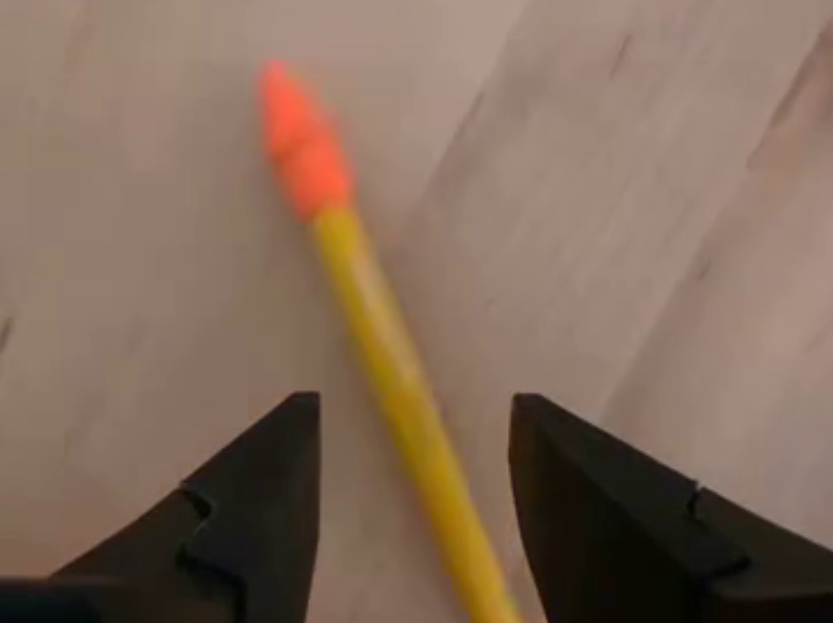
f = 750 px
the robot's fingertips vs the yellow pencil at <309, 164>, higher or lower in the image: Lower.
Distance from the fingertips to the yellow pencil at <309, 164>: 0.045 meters.
